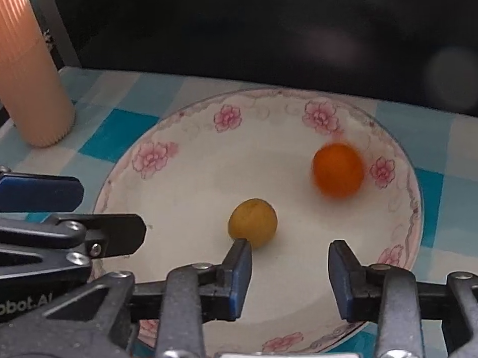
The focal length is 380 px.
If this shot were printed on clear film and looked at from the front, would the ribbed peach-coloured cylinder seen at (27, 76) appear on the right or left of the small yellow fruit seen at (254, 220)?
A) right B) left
B) left
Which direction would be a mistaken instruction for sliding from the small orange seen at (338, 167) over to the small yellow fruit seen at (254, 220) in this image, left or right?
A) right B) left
A) right
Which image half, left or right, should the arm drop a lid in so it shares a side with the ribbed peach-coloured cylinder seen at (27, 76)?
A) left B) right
A) left
